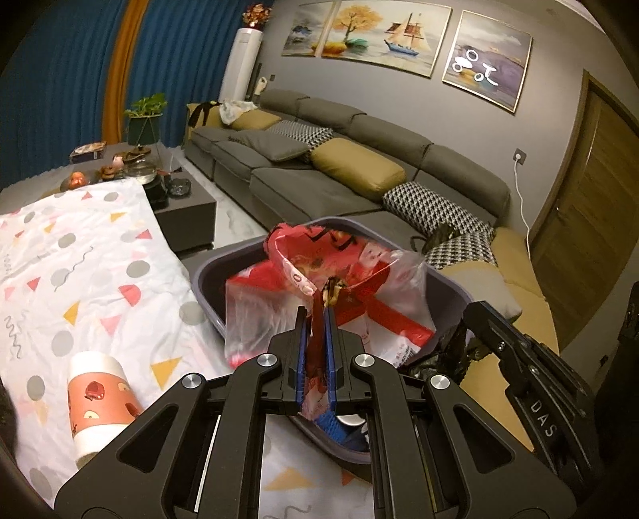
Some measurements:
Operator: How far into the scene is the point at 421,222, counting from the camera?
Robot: 1.20 m.
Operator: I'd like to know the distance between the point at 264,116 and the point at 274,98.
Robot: 0.38 m.
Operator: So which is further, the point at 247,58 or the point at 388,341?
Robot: The point at 247,58.
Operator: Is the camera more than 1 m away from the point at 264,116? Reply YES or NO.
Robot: YES.
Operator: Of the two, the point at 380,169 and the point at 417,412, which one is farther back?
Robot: The point at 380,169.
